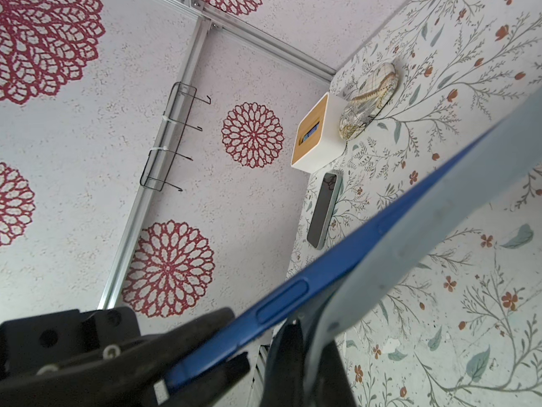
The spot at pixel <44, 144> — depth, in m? ~0.660 m
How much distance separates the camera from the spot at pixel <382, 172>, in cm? ~41.5 cm
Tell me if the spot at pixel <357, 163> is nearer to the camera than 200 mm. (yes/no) no
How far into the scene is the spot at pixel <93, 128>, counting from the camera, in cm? ~68.0 cm
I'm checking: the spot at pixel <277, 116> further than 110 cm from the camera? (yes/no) no
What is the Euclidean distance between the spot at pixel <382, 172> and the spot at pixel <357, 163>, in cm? ~8.9 cm
